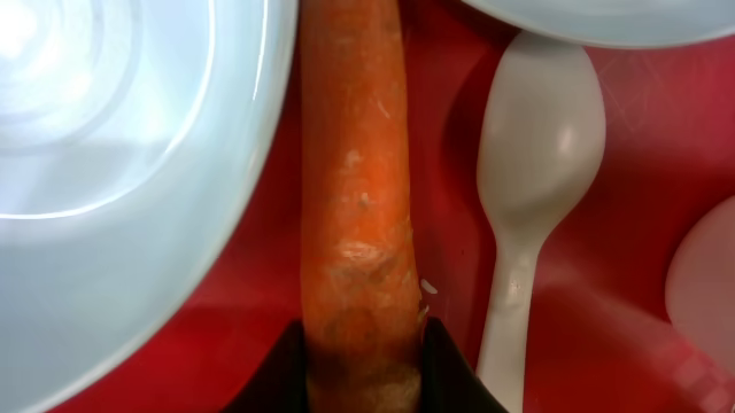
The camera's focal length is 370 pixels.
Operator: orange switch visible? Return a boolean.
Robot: False
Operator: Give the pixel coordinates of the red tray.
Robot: [451, 172]
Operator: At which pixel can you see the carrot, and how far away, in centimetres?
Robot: [353, 172], 7 cm
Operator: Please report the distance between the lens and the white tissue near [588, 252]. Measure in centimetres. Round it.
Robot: White tissue not found.
